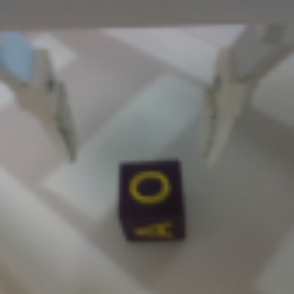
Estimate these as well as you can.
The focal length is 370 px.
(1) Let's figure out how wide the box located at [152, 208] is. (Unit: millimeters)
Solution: Looks like 30 mm.
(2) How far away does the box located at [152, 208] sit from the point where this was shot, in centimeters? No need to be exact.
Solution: Looks like 17 cm.
